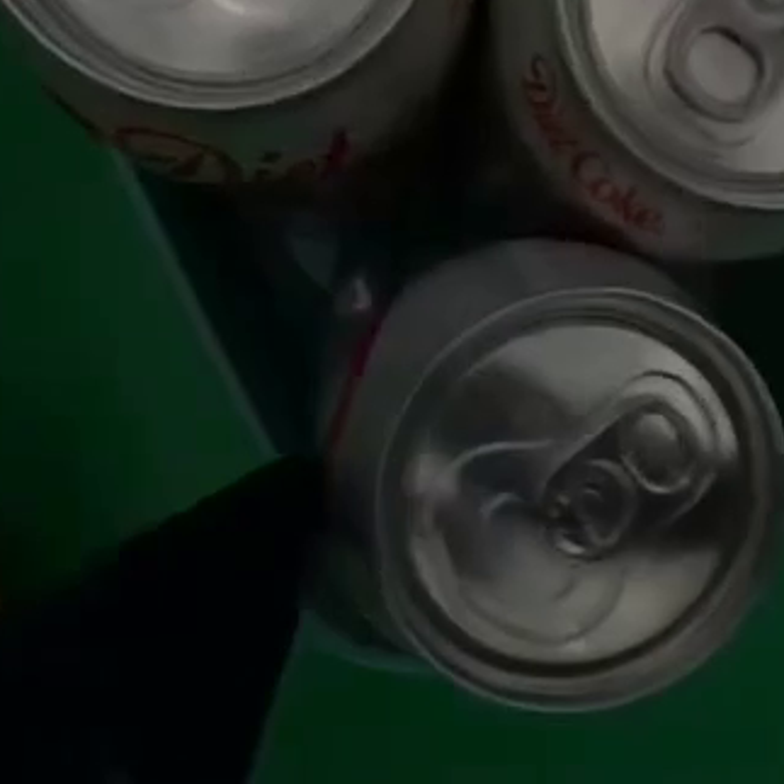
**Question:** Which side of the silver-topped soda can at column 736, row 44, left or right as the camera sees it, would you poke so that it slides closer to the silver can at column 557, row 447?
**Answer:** right

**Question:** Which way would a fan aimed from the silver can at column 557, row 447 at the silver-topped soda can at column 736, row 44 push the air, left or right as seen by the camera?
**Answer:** right

